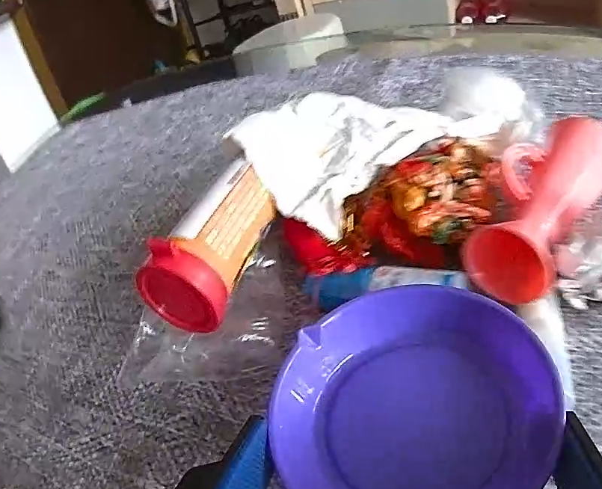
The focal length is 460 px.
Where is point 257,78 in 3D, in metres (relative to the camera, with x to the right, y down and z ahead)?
(-0.048, -0.160, 0.429)

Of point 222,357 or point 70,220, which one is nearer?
point 222,357

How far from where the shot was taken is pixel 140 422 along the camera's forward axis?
16.0 cm

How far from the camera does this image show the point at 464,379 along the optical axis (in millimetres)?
116

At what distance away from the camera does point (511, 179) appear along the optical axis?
0.472 feet

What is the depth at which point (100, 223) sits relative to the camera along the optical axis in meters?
0.301

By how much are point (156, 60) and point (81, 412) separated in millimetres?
2545

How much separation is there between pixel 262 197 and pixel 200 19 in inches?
88.27

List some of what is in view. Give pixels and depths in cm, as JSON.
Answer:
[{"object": "tall canister", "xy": [218, 233], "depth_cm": 14.5}, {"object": "crumpled paper", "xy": [333, 150], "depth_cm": 17.6}, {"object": "purple dish", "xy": [416, 413], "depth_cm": 11.6}, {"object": "red funnel-shaped cup", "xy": [547, 210], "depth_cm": 13.3}]

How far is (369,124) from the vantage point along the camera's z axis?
7.24 inches

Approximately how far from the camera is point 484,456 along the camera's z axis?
9.9 centimetres

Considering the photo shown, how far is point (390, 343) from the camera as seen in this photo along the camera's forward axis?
13.2 centimetres

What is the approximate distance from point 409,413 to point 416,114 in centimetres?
12.6

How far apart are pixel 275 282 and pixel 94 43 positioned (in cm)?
239.6

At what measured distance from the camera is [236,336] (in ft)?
0.579

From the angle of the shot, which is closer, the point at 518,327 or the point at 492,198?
the point at 518,327

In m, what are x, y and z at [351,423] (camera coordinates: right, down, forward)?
(0.013, 0.049, 0.120)

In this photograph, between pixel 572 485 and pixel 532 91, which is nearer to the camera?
pixel 572 485
